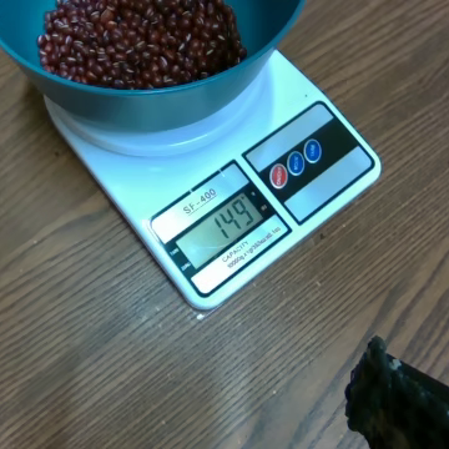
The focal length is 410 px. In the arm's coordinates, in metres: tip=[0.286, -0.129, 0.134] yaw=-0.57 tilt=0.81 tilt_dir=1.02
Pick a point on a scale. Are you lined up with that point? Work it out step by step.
Scale: pixel (223, 186)
Going straight down, the gripper lands at: (170, 373)
Offset right in the image ≈ 0.031 m
Offset up in the image ≈ 0.105 m
Image right, in the arm's axes = (cos(yaw), sin(yaw)) = (cos(-0.57), sin(-0.57)) = (0.842, -0.540)
Image up, in the arm's axes = (-sin(yaw), cos(yaw)) = (0.540, 0.842)
Move = offset right * image right + offset up * image up = 0.031 * (0.842, -0.540) + 0.105 * (0.540, 0.842) = (0.083, 0.072) m
Target = tip + move = (0.286, -0.129) + (0.083, 0.072) = (0.369, -0.057) m
Length of the move = sqrt(0.083^2 + 0.072^2) = 0.110 m
Lined up (within 0.02 m)? 0.110 >= 0.02, so no
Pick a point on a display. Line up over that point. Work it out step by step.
Display: pixel (235, 218)
Going straight down, the gripper lands at: (170, 373)
Offset right in the image ≈ 0.038 m
Offset up in the image ≈ 0.086 m
Image right, in the arm's axes = (cos(yaw), sin(yaw)) = (cos(-0.57), sin(-0.57)) = (0.842, -0.540)
Image up, in the arm's axes = (-sin(yaw), cos(yaw)) = (0.540, 0.842)
Move = offset right * image right + offset up * image up = 0.038 * (0.842, -0.540) + 0.086 * (0.540, 0.842) = (0.078, 0.052) m
Target = tip + move = (0.286, -0.129) + (0.078, 0.052) = (0.364, -0.077) m
Length of the move = sqrt(0.078^2 + 0.052^2) = 0.094 m
Lined up before moving (within 0.02 m)? 0.094 >= 0.02, so no
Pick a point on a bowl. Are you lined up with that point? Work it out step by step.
Bowl: pixel (157, 110)
Going straight down, the gripper lands at: (170, 373)
Offset right in the image ≈ -0.006 m
Offset up in the image ≈ 0.114 m
Image right, in the arm's axes = (cos(yaw), sin(yaw)) = (cos(-0.57), sin(-0.57)) = (0.842, -0.540)
Image up, in the arm's axes = (-sin(yaw), cos(yaw)) = (0.540, 0.842)
Move = offset right * image right + offset up * image up = -0.006 * (0.842, -0.540) + 0.114 * (0.540, 0.842) = (0.057, 0.099) m
Target = tip + move = (0.286, -0.129) + (0.057, 0.099) = (0.343, -0.030) m
Length of the move = sqrt(0.057^2 + 0.099^2) = 0.114 m
Lined up (within 0.02 m)? 0.114 >= 0.02, so no
